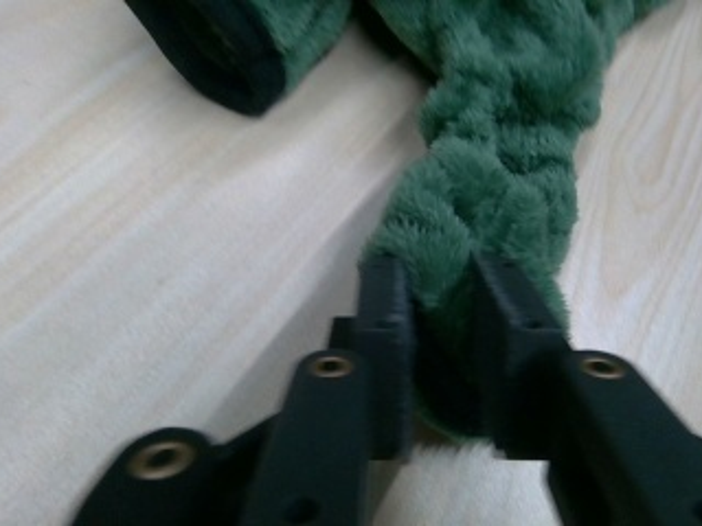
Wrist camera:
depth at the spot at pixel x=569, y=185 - 12.0 cm
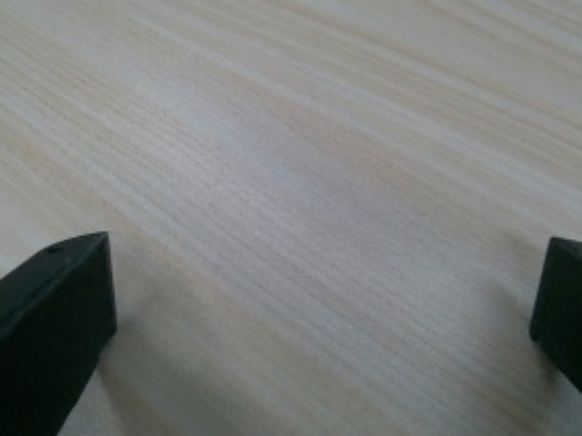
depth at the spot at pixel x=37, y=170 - 11.6 cm
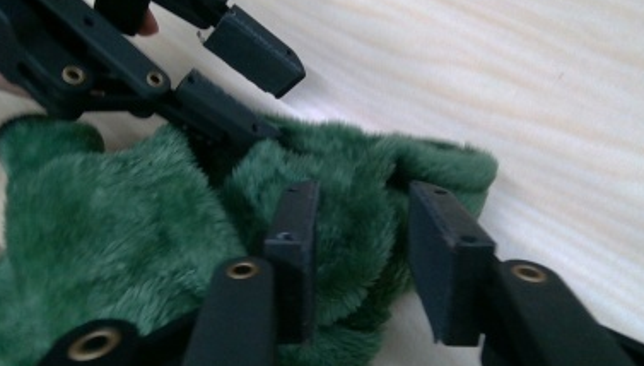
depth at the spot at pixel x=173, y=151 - 12.6 cm
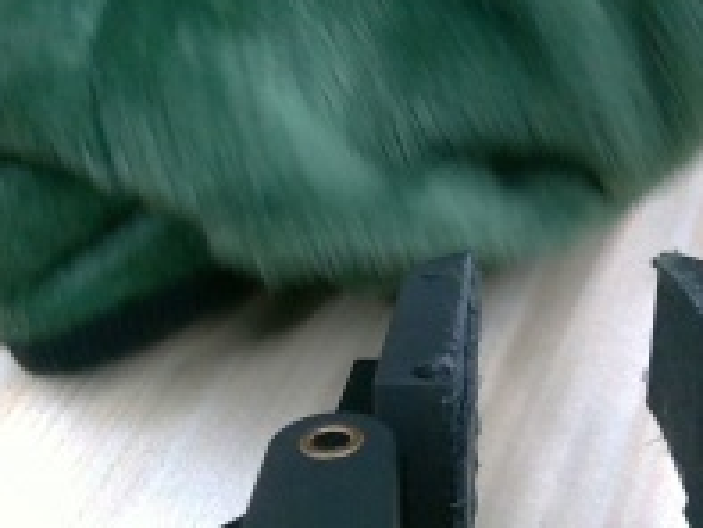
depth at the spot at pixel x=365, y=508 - 6.3 cm
